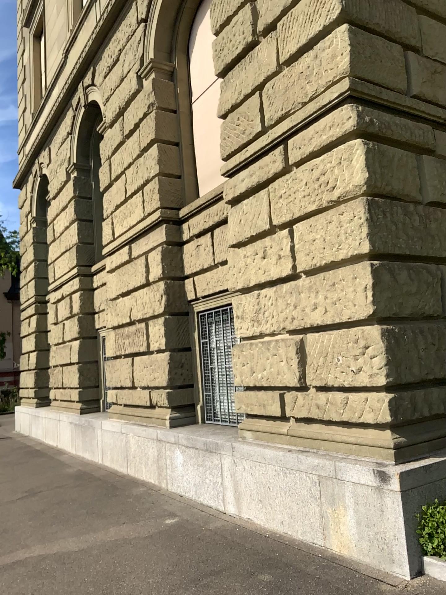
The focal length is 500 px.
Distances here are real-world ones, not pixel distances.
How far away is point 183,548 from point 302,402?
60.8 inches

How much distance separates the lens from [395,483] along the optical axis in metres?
3.38

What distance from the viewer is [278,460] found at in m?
4.32

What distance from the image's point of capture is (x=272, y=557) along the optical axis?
3.66m

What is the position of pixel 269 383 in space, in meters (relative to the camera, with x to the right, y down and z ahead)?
(0.45, 0.87, 4.71)

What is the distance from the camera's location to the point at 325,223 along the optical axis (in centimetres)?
418

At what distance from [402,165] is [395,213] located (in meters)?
0.49

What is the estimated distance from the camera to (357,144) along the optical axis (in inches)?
160

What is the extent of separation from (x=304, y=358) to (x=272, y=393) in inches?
22.8

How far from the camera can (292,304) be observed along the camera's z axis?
4473 millimetres

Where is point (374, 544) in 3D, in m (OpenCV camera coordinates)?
(1.04, 1.74, 3.42)

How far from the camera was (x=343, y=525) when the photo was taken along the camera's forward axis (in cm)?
371

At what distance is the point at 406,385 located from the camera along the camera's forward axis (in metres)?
3.91

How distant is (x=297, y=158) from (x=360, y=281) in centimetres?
138

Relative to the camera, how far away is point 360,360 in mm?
3822

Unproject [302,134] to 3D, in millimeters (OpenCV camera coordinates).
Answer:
(733, -1432, 4559)
